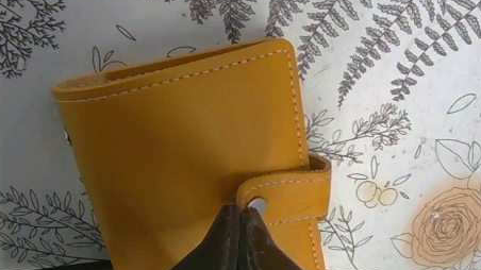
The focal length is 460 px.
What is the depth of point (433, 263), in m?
0.21
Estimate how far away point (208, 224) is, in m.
0.16
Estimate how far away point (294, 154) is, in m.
0.16
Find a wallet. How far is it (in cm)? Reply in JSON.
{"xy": [183, 123], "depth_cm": 14.5}
